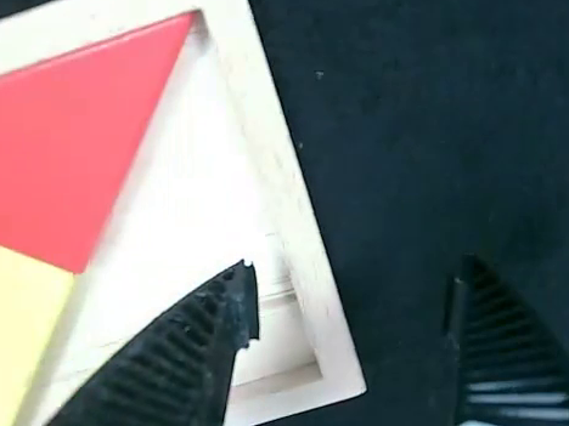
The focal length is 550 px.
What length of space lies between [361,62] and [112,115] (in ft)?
0.192

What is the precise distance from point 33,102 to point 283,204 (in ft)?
0.203

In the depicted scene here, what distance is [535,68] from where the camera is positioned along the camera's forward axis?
0.441 ft

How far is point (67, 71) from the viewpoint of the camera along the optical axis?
0.388ft

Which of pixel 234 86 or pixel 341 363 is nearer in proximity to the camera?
pixel 234 86

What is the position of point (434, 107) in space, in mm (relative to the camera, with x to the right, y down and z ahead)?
(37, -26, 136)

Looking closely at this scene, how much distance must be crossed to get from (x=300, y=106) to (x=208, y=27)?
0.028 meters

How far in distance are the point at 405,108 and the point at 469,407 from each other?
0.075 meters

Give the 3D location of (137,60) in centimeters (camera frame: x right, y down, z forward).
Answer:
(-3.1, -3.3, 11.8)

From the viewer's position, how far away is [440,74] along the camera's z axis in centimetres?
13.3

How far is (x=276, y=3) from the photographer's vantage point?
123mm

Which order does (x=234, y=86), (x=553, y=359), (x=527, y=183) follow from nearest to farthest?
1. (x=553, y=359)
2. (x=234, y=86)
3. (x=527, y=183)

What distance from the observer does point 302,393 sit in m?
0.164

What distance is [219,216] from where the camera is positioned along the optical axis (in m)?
0.142

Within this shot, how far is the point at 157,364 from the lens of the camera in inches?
3.81

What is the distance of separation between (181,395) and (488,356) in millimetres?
52

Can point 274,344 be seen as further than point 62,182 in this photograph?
Yes

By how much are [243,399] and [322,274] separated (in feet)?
0.147

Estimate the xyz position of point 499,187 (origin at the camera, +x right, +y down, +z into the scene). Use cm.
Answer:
(5.8, -0.7, 14.7)

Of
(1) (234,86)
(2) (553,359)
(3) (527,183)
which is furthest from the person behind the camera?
(3) (527,183)

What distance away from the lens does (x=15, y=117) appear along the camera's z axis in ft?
0.399

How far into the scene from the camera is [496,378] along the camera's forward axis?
0.296 ft

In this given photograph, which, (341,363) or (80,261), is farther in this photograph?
(341,363)
